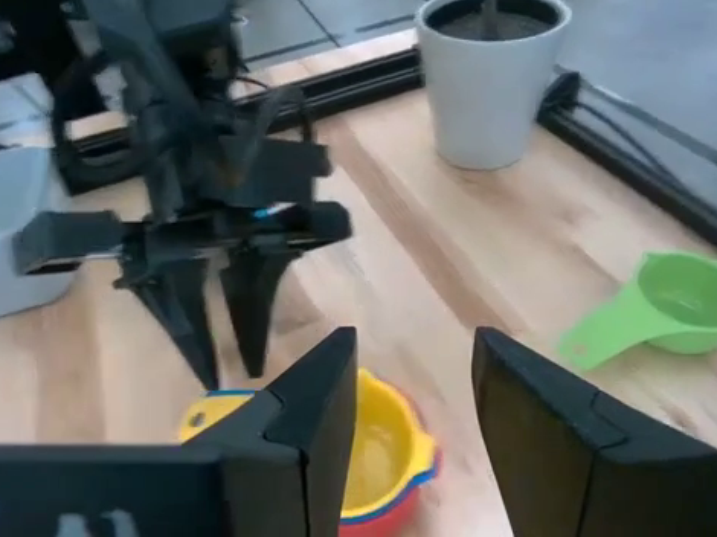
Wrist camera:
Q1. Which side would I find the green cup on relative to my fingers, left or right?
A1. Right

Q2. How deep is the green cup relative to the fingertips, in the gripper's pointing direction (inches)?
A2. Around 9.4 in

